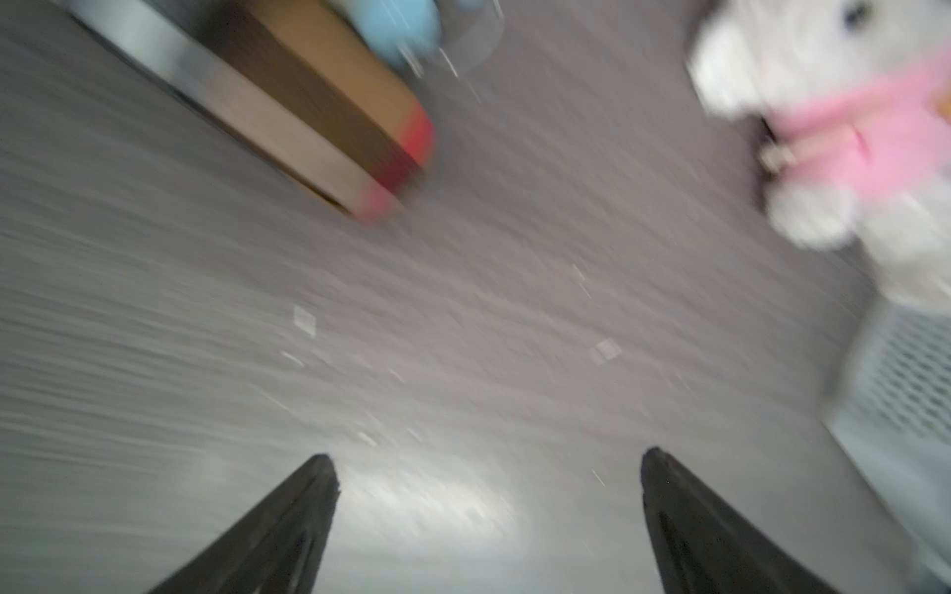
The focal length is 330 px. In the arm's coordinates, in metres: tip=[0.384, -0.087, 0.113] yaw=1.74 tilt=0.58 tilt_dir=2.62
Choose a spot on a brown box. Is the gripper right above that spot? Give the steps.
Brown box: pixel (318, 112)
Going straight down, the gripper lands at: (413, 379)
Gap right in the picture ≈ -0.043 m
Gap up in the picture ≈ 0.115 m
Picture right, in the arm's axes = (cos(yaw), sin(yaw)) = (cos(1.74), sin(1.74)) = (-0.168, 0.986)
Picture up, in the arm's axes = (-sin(yaw), cos(yaw)) = (-0.986, -0.168)
Move = gap right * picture right + gap up * picture up = -0.043 * (-0.168, 0.986) + 0.115 * (-0.986, -0.168) = (-0.106, -0.062) m
Target = tip + move = (0.384, -0.087) + (-0.106, -0.062) = (0.278, -0.149) m
Length of the move = sqrt((-0.106)^2 + (-0.062)^2) = 0.123 m
Lined up (within 0.02 m)? 0.123 >= 0.02, so no
